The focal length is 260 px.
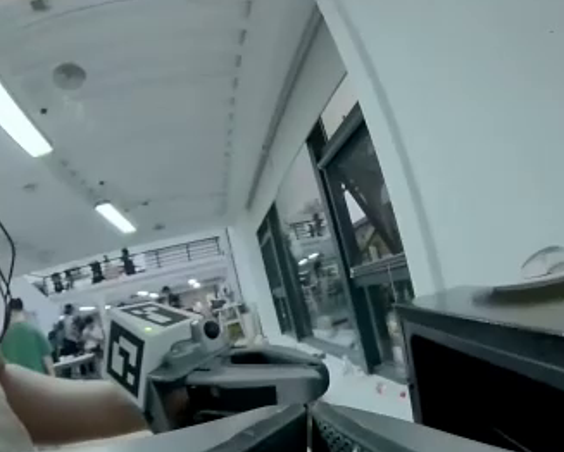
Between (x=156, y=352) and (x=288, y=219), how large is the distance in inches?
104.12

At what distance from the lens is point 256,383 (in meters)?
0.161

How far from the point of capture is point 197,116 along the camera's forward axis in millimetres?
2562

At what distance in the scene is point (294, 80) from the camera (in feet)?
6.198

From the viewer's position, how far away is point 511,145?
42.4 cm

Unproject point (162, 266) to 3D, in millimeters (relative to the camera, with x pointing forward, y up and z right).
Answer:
(4754, -707, -2277)

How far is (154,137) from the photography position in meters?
2.638

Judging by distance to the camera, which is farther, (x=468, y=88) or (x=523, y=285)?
(x=468, y=88)

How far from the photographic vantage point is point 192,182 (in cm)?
370.3

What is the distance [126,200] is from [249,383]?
4088mm

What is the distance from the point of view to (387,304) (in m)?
1.436

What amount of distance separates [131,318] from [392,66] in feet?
2.974

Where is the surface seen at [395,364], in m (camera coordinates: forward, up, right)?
(1.348, -0.837, 0.699)

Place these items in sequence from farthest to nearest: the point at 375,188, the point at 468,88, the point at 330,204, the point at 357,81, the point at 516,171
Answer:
the point at 330,204 → the point at 375,188 → the point at 357,81 → the point at 468,88 → the point at 516,171

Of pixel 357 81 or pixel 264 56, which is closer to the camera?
pixel 357 81

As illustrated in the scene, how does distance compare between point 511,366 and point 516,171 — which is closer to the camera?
point 511,366

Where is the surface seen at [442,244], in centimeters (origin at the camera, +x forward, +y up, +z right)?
(63.2, -3.6, 43.4)

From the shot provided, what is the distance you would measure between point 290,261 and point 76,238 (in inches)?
140.26

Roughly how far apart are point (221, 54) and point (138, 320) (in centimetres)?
231.1

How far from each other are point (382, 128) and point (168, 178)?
323.2cm

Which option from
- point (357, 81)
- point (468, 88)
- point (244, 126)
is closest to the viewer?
point (468, 88)

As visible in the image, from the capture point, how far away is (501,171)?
45.4 centimetres

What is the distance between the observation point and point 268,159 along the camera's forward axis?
9.498 feet
